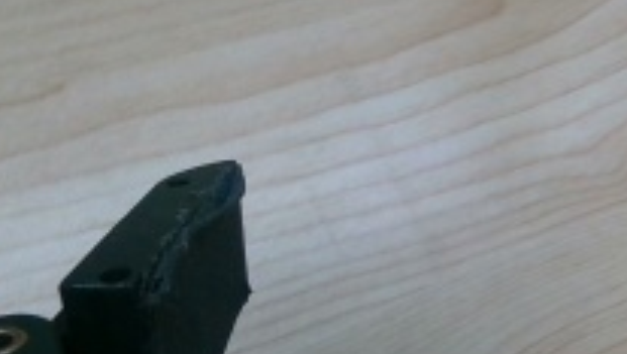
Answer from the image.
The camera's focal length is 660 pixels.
Looking at this photo, what's the depth of the spot at pixel x=262, y=249?
15.5 cm from the camera.

depth from camera for the spot at pixel x=446, y=219
Somewhere near 16.1 cm.

How far off is the spot at pixel x=531, y=107 from whoever took this picture?
The depth is 18.0 cm.

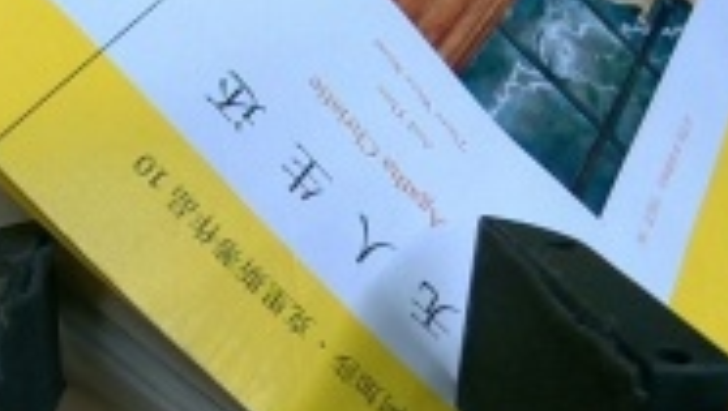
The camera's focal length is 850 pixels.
Looking at this photo, what's the depth of the spot at pixel x=95, y=25?
10.7 cm from the camera.

depth from camera for the spot at pixel x=56, y=311
Somewhere near 8.9 cm.

How far off is the spot at pixel x=409, y=272 from whoever took this picture?
The depth is 11.9 cm.

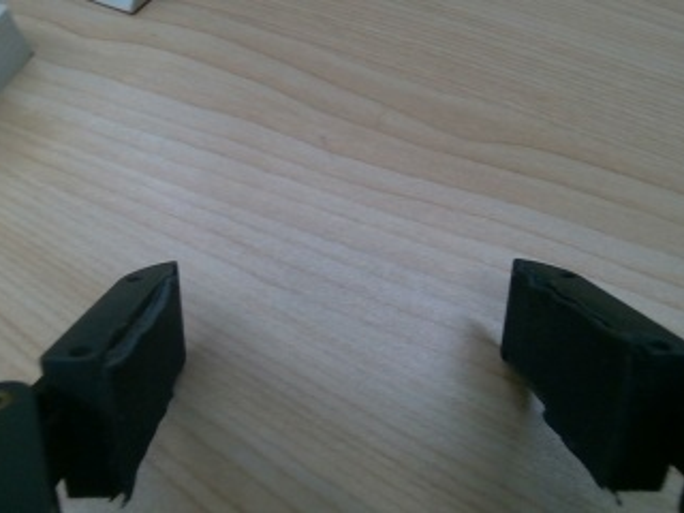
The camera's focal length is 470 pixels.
Looking at this photo, what's the depth of the spot at pixel x=142, y=285?
7.6 cm from the camera.

depth from camera for the spot at pixel x=33, y=349
Somewhere near 9.9 cm.

How far off is the spot at pixel x=193, y=114 from whoever took this picture?
The depth is 13.8 cm.

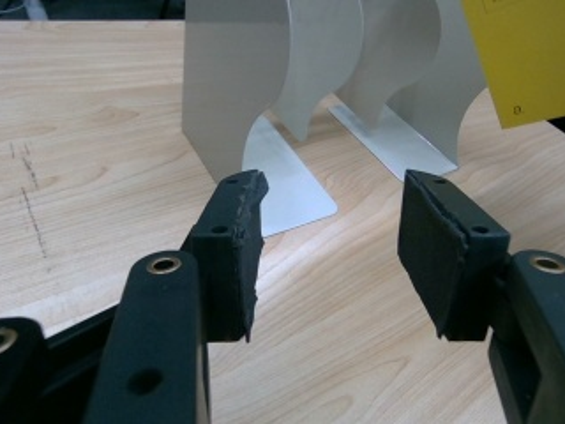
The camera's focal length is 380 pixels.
Looking at this photo, what's the depth of the spot at pixel x=449, y=288?
8.1 cm from the camera.

depth from camera for the spot at pixel x=271, y=380
Somewhere near 21.6 cm.

How far off is the spot at pixel x=203, y=101 from whoever took this picture?
The depth is 28.6 cm.

